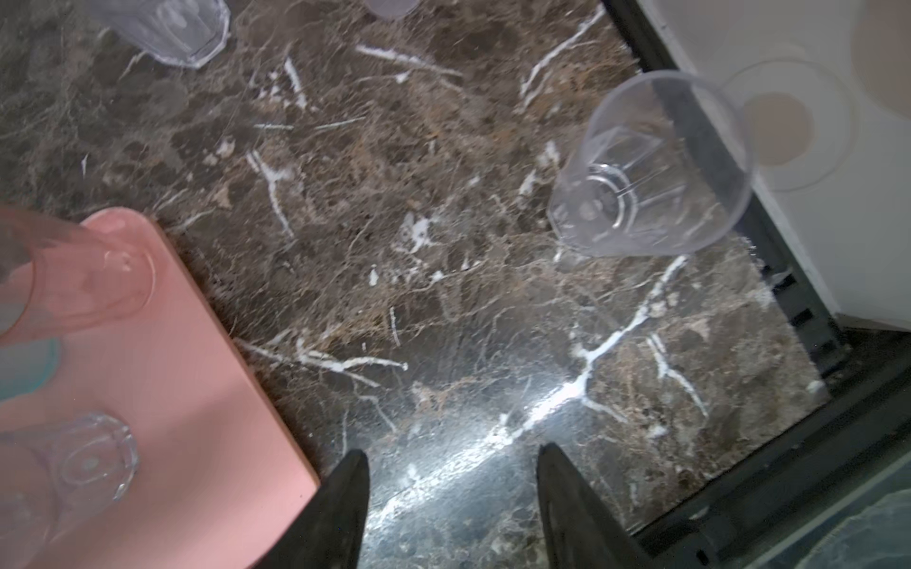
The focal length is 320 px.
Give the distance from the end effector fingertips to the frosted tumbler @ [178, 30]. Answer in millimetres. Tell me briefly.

The frosted tumbler @ [178, 30] is 313 mm away.

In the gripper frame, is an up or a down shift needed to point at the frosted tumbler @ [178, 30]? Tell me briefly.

It's up.

